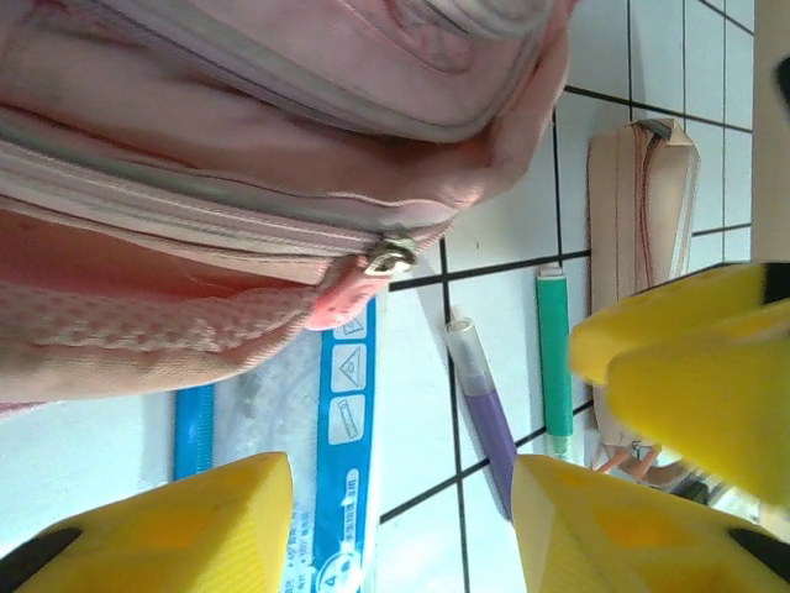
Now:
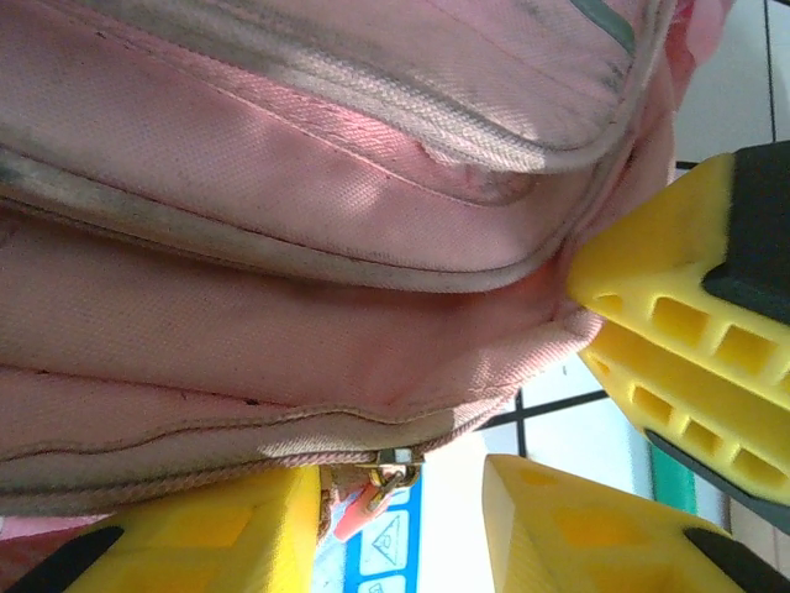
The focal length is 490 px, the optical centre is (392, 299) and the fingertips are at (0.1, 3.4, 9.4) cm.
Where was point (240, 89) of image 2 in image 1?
out of view
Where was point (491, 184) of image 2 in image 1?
[441, 55]
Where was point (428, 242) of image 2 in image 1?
[397, 88]
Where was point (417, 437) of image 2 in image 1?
[410, 223]
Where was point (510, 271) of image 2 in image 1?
[456, 130]
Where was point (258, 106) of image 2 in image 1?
out of view
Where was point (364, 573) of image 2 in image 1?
[334, 391]
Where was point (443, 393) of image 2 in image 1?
[421, 194]
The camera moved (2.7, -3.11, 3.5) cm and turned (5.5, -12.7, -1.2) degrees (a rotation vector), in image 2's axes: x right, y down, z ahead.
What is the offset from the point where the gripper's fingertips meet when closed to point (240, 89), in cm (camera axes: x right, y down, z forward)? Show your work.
In image 1: out of view, so can't triangulate
Estimated depth ≈ 7.7 cm
Right of the camera = (x − centre x) × depth ÷ focal length = (240 − 392) × 7.7 ÷ 490 = -2.4 cm
Down from the camera = (y − centre y) × depth ÷ focal length = (89 − 299) × 7.7 ÷ 490 = -3.3 cm
From the fingertips = (right, down, depth) − fingertips = (-2.4, -3.3, 7.7) − (0.1, 3.4, 9.4) = (-2.5, -6.7, -1.7) cm
If I closed now, would that point be between the fingertips? no
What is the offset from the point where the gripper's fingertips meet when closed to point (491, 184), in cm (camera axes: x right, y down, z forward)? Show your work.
In image 1: (441, 55)
Lens distortion: small
Without the rotation = (441, 55) rotated by (-5.5, 12.7, 1.2) degrees = (555, 103)
Shift in y = 103 − 184 = -81 px
Pixels from centre = 103 − 299 = -196 px
Depth = (focal length × move down − pixels from centre × move ahead) ÷ shift = (490 × (-3.11) − (-196) × 3.5) ÷ (-81) = (-1523.9 − (-686)) ÷ (-81) = -837.9 ÷ (-81) = 10.3 cm
Right of the camera = (x − centre x) × depth ÷ focal length = (491 − 392) × 10.3 ÷ 490 = 2.1 cm
Down from the camera = (y − centre y) × depth ÷ focal length = (184 − 299) × 10.3 ÷ 490 = -2.4 cm
From the fingertips = (right, down, depth) − fingertips = (2.1, -2.4, 10.3) − (0.1, 3.4, 9.4) = (2.0, -5.8, 0.9) cm
If I closed now, would that point be between the fingertips? no
